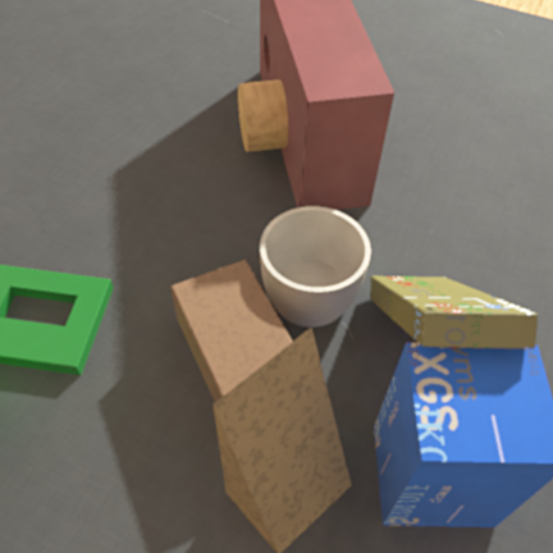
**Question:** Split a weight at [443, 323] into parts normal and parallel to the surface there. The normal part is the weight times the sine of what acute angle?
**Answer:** About 47 deg

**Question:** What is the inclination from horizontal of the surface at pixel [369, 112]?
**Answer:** About 90 deg

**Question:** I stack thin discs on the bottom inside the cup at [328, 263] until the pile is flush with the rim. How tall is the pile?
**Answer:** About 36 millimetres

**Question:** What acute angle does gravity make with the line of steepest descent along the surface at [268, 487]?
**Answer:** About 21 deg

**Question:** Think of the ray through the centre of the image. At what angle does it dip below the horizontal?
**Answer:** About 53 deg

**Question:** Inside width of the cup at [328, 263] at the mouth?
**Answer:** About 49 millimetres

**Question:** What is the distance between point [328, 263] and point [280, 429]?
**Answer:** About 135 millimetres

